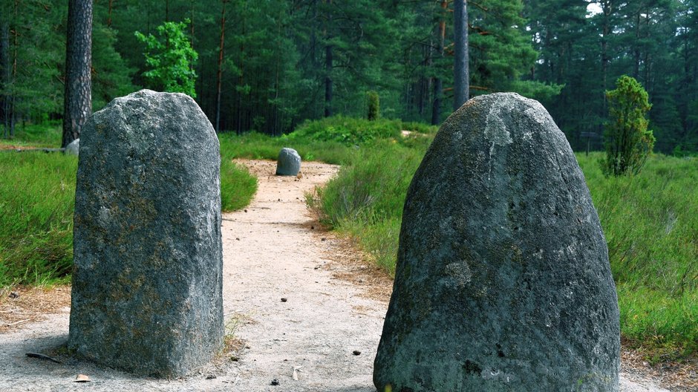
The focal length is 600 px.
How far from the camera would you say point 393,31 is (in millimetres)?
32375

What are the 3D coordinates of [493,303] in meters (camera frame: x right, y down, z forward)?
(0.63, 0.47, 2.63)

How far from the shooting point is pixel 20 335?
378 centimetres

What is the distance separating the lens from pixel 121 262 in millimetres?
3189

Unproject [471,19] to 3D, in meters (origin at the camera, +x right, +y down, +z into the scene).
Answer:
(8.48, -12.24, 41.94)

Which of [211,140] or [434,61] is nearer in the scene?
[211,140]

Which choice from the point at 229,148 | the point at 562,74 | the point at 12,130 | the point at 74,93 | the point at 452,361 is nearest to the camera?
the point at 452,361

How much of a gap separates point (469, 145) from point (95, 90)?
26.0 m

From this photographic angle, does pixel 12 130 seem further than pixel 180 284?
Yes

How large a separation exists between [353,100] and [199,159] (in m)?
37.2

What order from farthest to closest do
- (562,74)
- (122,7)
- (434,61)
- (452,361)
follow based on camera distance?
1. (562,74)
2. (122,7)
3. (434,61)
4. (452,361)

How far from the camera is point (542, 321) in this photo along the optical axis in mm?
2627

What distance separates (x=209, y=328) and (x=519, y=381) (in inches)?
70.3

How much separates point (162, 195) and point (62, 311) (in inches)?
74.7

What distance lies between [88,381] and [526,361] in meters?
2.15

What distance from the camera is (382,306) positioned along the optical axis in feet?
17.3

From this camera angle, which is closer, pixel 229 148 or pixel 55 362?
pixel 55 362

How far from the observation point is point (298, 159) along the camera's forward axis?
622 inches

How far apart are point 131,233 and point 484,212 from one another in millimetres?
1829

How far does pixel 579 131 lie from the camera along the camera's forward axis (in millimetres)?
48781

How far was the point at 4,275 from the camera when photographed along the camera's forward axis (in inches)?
187

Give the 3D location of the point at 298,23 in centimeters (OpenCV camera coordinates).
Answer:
(-293, -1008, 3528)

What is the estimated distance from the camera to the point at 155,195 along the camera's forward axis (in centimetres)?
321
